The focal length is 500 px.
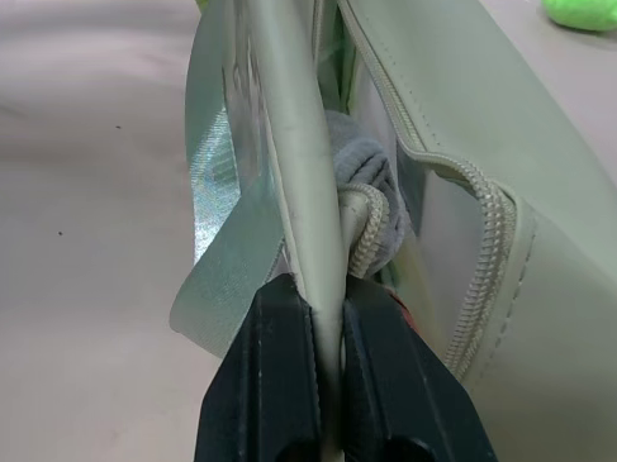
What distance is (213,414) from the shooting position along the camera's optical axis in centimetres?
6.2

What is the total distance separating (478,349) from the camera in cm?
8.8

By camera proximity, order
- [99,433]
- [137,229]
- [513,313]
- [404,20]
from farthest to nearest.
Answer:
[137,229], [99,433], [404,20], [513,313]

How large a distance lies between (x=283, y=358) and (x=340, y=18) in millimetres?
102

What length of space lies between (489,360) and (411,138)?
0.157 ft

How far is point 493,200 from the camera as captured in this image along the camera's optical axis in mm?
88

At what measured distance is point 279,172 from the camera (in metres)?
0.09

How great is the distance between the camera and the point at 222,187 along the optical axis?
18.6 cm

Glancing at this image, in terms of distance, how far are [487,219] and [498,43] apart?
0.230 feet

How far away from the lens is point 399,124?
0.11 meters

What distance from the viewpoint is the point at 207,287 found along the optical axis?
0.414 ft

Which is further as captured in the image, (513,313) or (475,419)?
(513,313)

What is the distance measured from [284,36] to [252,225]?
0.04 m

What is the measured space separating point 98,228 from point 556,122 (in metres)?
0.23

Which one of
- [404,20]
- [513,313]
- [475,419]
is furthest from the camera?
[404,20]

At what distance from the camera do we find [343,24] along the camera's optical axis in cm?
13.4

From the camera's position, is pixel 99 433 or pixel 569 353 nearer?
pixel 569 353

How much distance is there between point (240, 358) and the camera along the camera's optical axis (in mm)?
67

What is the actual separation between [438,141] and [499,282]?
1.40 inches

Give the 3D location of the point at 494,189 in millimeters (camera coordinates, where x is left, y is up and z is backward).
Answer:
(-32, 7, -89)

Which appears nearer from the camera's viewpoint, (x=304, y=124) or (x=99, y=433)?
(x=304, y=124)

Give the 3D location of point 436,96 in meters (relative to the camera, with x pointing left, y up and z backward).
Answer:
(-0.029, 0.031, -0.118)

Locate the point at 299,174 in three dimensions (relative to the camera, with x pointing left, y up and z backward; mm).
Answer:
(2, 10, -86)
